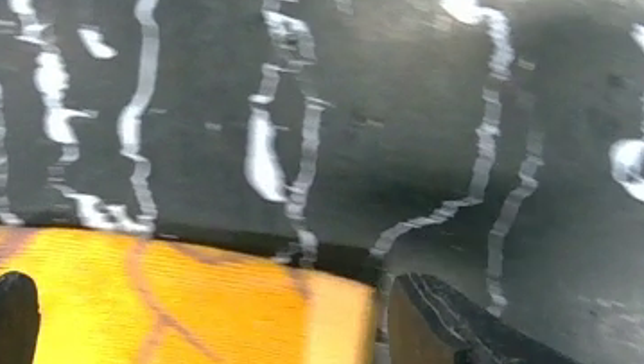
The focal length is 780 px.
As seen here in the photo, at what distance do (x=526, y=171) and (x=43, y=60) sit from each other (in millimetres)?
149

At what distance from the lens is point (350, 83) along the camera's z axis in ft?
0.715

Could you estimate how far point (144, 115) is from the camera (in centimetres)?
23.5

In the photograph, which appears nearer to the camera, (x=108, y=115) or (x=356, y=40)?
(x=356, y=40)

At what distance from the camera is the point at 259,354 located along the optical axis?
226mm

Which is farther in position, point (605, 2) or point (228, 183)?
point (228, 183)

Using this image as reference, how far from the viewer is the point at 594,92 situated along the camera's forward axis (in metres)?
0.203

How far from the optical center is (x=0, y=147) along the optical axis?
25.0 cm

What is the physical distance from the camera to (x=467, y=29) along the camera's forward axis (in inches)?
8.20

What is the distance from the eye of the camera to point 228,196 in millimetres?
232

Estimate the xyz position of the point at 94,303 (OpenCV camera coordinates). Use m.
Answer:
(-0.071, 0.038, 0.236)

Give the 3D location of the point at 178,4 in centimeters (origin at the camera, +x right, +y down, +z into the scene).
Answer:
(-4.3, -5.2, 22.7)

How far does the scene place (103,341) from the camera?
23.9cm

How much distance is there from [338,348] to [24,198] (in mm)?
117

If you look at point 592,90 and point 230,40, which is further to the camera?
point 230,40

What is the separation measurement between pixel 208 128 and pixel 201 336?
2.46 inches

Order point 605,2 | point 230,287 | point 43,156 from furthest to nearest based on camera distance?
point 43,156 → point 230,287 → point 605,2

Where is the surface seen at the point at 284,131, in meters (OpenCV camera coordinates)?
(-0.011, -0.014, 0.225)

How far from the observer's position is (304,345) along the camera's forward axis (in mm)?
218

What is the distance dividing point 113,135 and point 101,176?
14mm

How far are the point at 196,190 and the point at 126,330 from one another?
0.049m

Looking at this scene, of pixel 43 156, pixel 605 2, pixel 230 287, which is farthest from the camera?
pixel 43 156

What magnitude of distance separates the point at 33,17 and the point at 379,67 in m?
0.111
